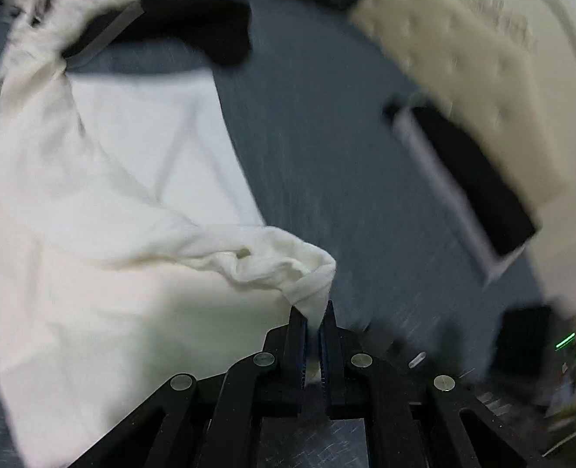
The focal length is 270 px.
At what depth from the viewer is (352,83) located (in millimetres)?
464

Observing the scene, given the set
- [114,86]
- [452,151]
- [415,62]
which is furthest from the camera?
[415,62]

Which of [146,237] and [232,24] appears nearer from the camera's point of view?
[146,237]

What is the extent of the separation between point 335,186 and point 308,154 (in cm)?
5.1

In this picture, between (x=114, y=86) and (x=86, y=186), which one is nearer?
(x=86, y=186)

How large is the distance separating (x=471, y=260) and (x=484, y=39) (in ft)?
1.935

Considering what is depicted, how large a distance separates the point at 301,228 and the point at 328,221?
37 mm

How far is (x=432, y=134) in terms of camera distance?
1.278ft

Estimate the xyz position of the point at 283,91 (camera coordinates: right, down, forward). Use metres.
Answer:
(-0.009, -0.210, 0.356)

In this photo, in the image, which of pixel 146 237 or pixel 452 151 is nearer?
pixel 146 237

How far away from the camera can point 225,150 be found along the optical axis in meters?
0.254

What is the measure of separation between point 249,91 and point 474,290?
418 mm

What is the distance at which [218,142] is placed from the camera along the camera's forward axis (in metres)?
0.253

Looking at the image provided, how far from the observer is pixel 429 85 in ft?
1.921

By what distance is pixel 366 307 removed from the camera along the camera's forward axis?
0.245 metres

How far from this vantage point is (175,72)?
11.01 inches

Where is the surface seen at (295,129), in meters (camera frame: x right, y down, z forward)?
(0.008, -0.133, 0.323)

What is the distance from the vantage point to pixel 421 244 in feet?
1.052

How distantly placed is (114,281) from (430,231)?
0.373 m

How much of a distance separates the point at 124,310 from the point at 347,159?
307 mm

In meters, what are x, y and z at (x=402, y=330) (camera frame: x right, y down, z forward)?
(0.118, 0.101, 0.248)

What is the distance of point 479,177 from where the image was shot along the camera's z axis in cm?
37.0

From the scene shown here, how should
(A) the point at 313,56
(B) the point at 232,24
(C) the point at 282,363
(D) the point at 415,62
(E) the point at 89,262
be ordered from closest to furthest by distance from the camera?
(C) the point at 282,363, (E) the point at 89,262, (B) the point at 232,24, (A) the point at 313,56, (D) the point at 415,62
